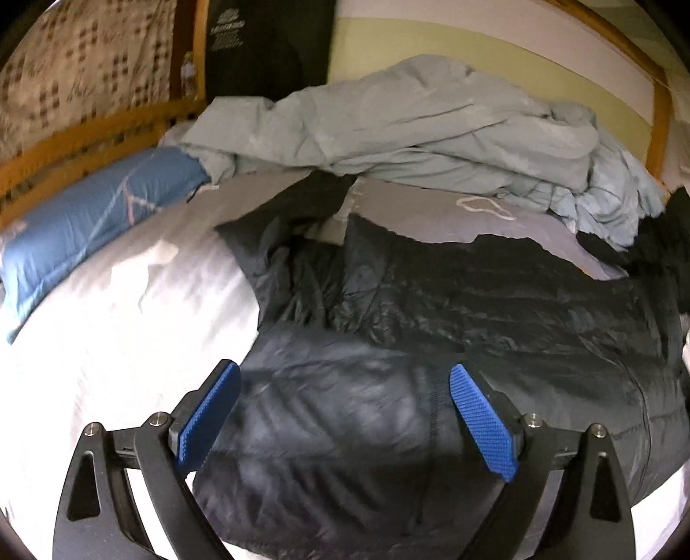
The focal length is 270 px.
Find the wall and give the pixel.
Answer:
[389,41]

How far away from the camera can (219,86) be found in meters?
0.76

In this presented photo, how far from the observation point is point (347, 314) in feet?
0.76

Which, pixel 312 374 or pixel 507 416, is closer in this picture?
pixel 507 416

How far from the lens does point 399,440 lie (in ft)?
0.48

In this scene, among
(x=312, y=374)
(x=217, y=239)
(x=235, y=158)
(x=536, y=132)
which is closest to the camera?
(x=312, y=374)

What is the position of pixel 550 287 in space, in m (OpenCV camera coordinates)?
(0.274, 0.009, 0.283)

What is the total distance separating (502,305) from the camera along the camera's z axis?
0.842 ft

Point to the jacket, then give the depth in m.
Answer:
[433,345], 0.209 m

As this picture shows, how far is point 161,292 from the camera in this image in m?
0.26

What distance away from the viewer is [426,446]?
0.462 ft

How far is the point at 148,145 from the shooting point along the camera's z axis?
2.156 feet

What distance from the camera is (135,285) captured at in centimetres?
26.2

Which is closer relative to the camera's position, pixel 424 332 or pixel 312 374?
pixel 312 374

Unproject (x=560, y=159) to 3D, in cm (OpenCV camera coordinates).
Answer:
(51.6, -29.3, 44.6)

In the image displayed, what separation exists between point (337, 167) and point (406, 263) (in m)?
0.43

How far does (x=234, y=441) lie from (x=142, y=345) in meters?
0.14

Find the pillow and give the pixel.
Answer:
(94, 217)

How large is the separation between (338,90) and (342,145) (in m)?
0.18

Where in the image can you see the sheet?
(103,345)

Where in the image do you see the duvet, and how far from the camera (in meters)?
(411,120), 0.505 meters

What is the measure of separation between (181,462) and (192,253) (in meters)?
0.33

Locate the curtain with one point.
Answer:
[81, 59]
